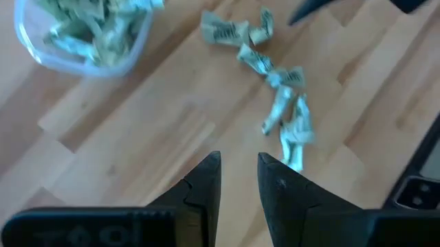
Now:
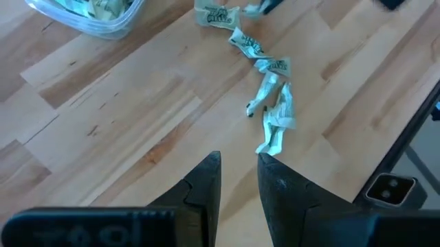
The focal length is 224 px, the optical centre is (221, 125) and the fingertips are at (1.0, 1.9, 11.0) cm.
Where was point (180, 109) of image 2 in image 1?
[195, 136]
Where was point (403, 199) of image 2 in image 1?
[436, 205]
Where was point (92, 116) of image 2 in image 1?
[109, 155]
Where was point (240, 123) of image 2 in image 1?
[257, 143]
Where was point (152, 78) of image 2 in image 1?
[164, 108]
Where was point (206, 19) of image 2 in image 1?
[213, 36]
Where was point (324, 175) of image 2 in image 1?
[347, 186]
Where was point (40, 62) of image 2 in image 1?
[53, 108]
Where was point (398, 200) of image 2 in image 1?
[430, 206]
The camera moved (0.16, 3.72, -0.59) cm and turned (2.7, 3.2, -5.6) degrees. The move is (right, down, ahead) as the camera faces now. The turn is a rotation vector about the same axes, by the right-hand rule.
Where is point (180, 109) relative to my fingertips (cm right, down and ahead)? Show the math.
Same point in image 1: (195, 136)
Lens distortion: small
With the camera's turn undone = (195, 136) rotated by (-2.7, -3.2, 5.6) degrees = (181, 143)
Disparity in y = 143 - 109 = 34 px
Pixels from centre = 143 - 125 = 18 px
Depth = (focal length * move down - pixels from centre * move ahead) / disparity = (224 * 3.72 - 18 * (-0.59)) / 34 = (833.28 - (-10.62)) / 34 = 843.9 / 34 = 24.8 cm
Right of the camera = (x - centre x) * depth / focal length = (180 - 221) * 24.8 / 224 = -4.5 cm
Down from the camera = (y - centre y) * depth / focal length = (109 - 125) * 24.8 / 224 = -1.8 cm
From the fingertips = (right, down, depth) - fingertips = (-4.5, -1.8, 24.8) - (1.0, 1.9, 11.0) = (-5.5, -3.7, 13.8) cm
Between the fingers? no
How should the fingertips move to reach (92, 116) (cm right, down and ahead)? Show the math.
Same point in image 1: (109, 155)
Lens distortion: small
With the camera's turn undone = (109, 155) rotated by (-2.7, -3.2, 5.6) degrees = (89, 155)
Disparity in y = 155 - 116 = 39 px
Pixels from centre = 155 - 125 = 30 px
Depth = (focal length * move down - pixels from centre * move ahead) / disparity = (224 * 3.72 - 30 * (-0.59)) / 39 = (833.28 - (-17.7)) / 39 = 850.98 / 39 = 21.8 cm
Right of the camera = (x - centre x) * depth / focal length = (92 - 221) * 21.8 / 224 = -12.6 cm
Down from the camera = (y - centre y) * depth / focal length = (116 - 125) * 21.8 / 224 = -0.9 cm
From the fingertips = (right, down, depth) - fingertips = (-12.6, -0.9, 21.8) - (1.0, 1.9, 11.0) = (-13.6, -2.8, 10.8) cm
Between the fingers? no
